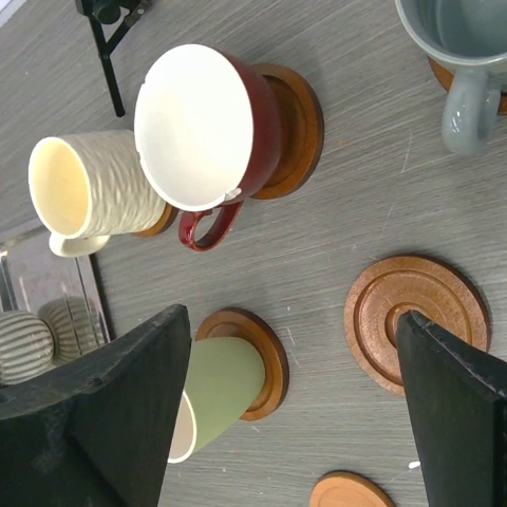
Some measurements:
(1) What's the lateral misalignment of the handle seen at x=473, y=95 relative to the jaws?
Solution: Right: 0.087 metres.
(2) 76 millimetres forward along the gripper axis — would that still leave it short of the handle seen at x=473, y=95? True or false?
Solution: True.
